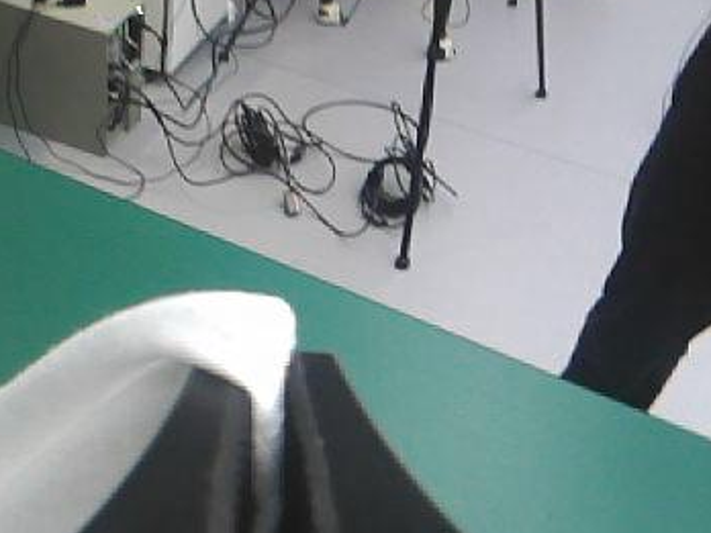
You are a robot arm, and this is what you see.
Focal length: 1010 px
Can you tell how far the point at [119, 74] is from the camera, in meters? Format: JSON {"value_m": 2.316}
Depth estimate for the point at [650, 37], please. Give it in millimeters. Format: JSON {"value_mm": 3363}
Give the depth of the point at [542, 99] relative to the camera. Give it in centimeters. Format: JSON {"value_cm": 295.5}
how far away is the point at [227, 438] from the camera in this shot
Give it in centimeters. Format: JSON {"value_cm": 9.7}
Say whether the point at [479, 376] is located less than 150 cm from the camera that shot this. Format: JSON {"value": true}
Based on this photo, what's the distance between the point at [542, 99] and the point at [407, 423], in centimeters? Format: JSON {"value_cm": 229.3}
